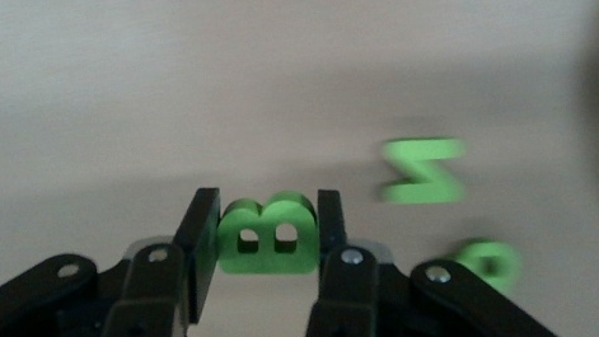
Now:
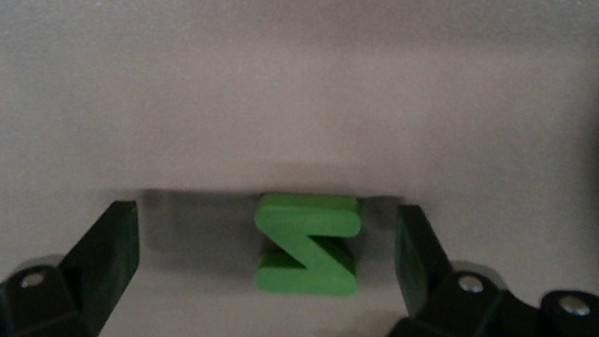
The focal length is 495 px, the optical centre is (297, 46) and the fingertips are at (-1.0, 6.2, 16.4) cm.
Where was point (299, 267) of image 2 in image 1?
[424, 182]
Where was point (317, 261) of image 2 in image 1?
[438, 175]
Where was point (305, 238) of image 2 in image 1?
[430, 159]
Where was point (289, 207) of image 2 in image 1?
[416, 141]
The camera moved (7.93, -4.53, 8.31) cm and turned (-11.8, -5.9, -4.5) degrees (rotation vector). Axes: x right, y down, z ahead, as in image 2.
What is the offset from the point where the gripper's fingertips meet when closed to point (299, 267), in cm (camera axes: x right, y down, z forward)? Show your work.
Match in image 1: (424, 182)
Lens distortion: small
With the camera's turn undone = (424, 182) rotated by (11.8, 5.9, 4.5) degrees = (467, 91)
Parallax in y = 91 - 267 = -176 px
Pixels from centre = 91 - 46 = 45 px
Depth = (focal length * move down - pixels from centre * move ahead) / parallax = (495 * (-4.53) - 45 * 8.31) / (-176) = (-2242.35 - 373.95) / (-176) = -2616.3 / (-176) = 14.9 cm
Right of the camera = (x - centre x) * depth / focal length = (299 - 297) * 14.9 / 495 = 0.1 cm
Down from the camera = (y - centre y) * depth / focal length = (267 - 46) * 14.9 / 495 = 6.7 cm
Offset = (right, down, depth) - fingertips = (0.1, 6.7, 14.9) - (-1.0, 6.2, 16.4) = (1.1, 0.5, -1.5) cm
Between the fingers? yes
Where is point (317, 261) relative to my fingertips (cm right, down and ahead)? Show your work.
Match in image 1: (438, 175)
Lens distortion: small
With the camera's turn undone = (438, 175) rotated by (11.8, 5.9, 4.5) degrees = (482, 85)
Parallax in y = 85 - 261 = -176 px
Pixels from centre = 85 - 46 = 39 px
Depth = (focal length * move down - pixels from centre * move ahead) / parallax = (495 * (-4.53) - 39 * 8.31) / (-176) = (-2242.35 - 324.09) / (-176) = -2566.44 / (-176) = 14.6 cm
Right of the camera = (x - centre x) * depth / focal length = (317 - 297) * 14.6 / 495 = 0.6 cm
Down from the camera = (y - centre y) * depth / focal length = (261 - 46) * 14.6 / 495 = 6.3 cm
Offset = (right, down, depth) - fingertips = (0.6, 6.3, 14.6) - (-1.0, 6.2, 16.4) = (1.6, 0.1, -1.8) cm
Between the fingers? yes
